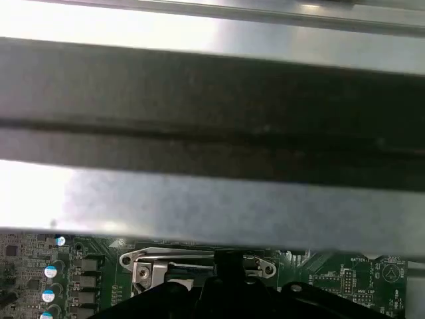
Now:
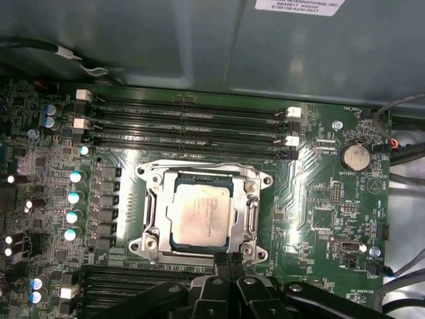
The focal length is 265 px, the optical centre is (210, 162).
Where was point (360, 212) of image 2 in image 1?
[375, 304]
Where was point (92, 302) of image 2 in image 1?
out of view
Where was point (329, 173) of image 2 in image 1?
[339, 260]
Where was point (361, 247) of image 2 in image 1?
out of view
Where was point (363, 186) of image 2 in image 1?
[378, 273]
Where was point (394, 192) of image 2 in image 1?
[414, 273]
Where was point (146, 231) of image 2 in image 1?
out of view
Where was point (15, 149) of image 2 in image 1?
out of view
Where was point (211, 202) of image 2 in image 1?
hidden
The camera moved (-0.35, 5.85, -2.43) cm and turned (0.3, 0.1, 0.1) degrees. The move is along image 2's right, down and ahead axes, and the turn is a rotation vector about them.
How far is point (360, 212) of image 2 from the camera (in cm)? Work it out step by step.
Match in image 1: (375, 304)
Lens distortion: small
Corrected for the turn = (375, 304) rotated by (-0.3, -0.1, -0.1) degrees = (375, 305)
Shift in y = 305 - 212 = 93 px
Pixels from centre = 305 - 162 = 143 px
Depth = (focal length · move down - pixels from centre · move ahead) / shift = (265 · 5.85 - 143 · (-2.43)) / 93 = (1550.25 - (-347.49)) / 93 = 1897.74 / 93 = 20.4 cm
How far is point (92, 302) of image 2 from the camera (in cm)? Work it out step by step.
Match in image 1: out of view, so can't triangulate
Estimated depth ≈ 18.7 cm
